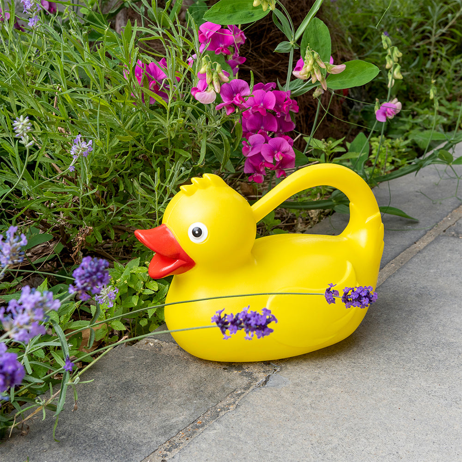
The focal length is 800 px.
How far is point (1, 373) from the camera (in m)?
0.63
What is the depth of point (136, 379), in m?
0.91
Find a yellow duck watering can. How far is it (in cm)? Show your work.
Pixel: (262, 265)
Edge pixels: (149, 275), (380, 254)
Size in the image = √((380 − 149)² + (275 − 254)²) = 232 px
Actual size ≈ 26.1 cm
Distance from the camera = focal length × actual size / size in the image = 800 × 26.1 / 232 = 90.0 cm
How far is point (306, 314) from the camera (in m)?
0.90
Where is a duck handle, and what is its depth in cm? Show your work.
Pixel: (325, 178)
Edge pixels: (255, 202), (373, 196)
Size in the image = √((373 − 255)² + (202 − 196)²) = 118 px
Actual size ≈ 14.0 cm
Distance from the camera = focal length × actual size / size in the image = 800 × 14.0 / 118 = 94.9 cm
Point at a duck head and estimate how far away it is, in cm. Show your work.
Pixel: (201, 230)
Edge pixels: (149, 263), (248, 203)
Size in the image = √((248 − 149)² + (263 − 203)²) = 116 px
Actual size ≈ 12.7 cm
Distance from the camera = focal length × actual size / size in the image = 800 × 12.7 / 116 = 87.6 cm
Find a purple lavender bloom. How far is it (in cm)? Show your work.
Pixel: (245, 323)
Edge pixels: (212, 321), (276, 322)
Size in the image = √((276 − 212)² + (322 − 321)²) = 64 px
Actual size ≈ 5.7 cm
Distance from the camera = focal length × actual size / size in the image = 800 × 5.7 / 64 = 71.2 cm
